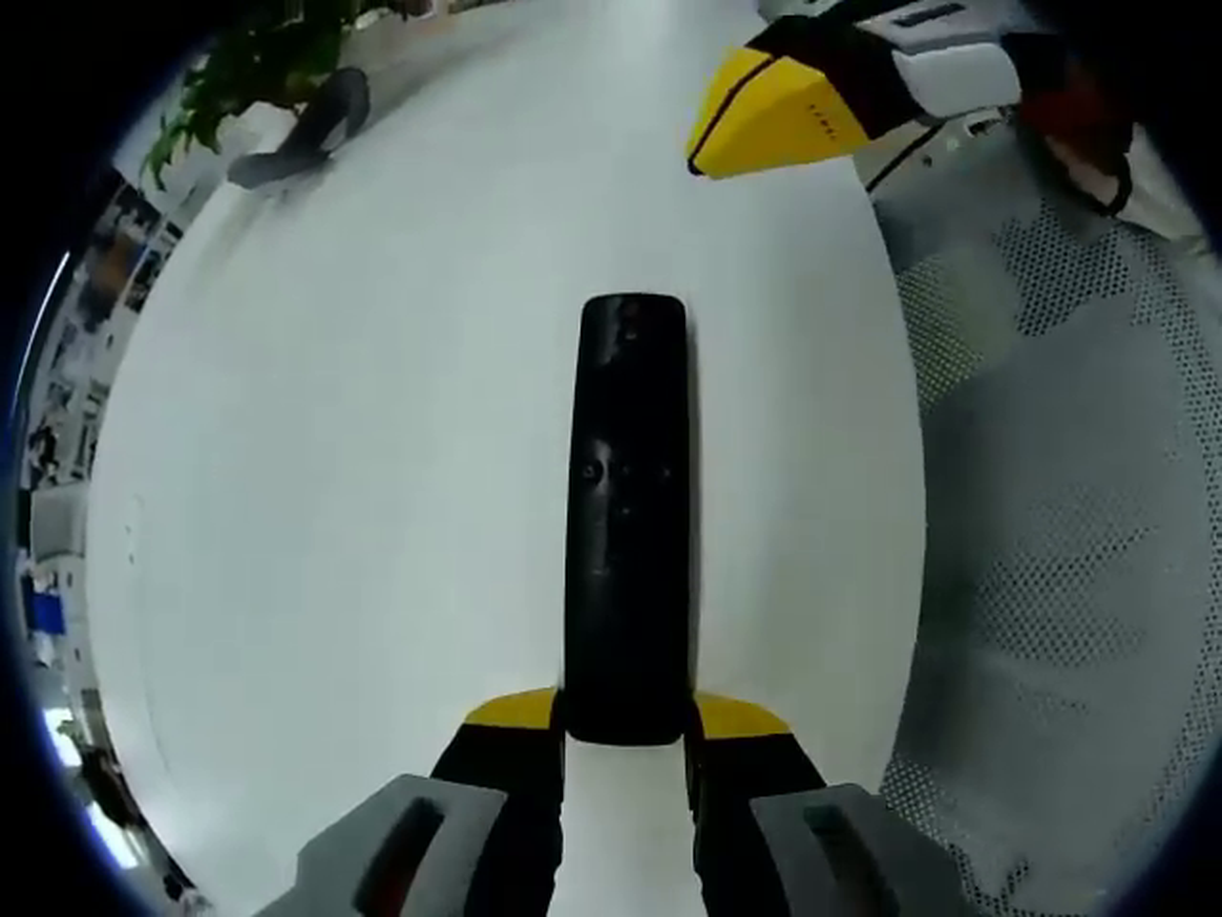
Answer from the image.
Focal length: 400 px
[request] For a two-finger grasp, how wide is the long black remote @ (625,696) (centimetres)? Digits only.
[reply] 3.4
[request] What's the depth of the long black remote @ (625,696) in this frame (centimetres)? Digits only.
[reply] 10.4
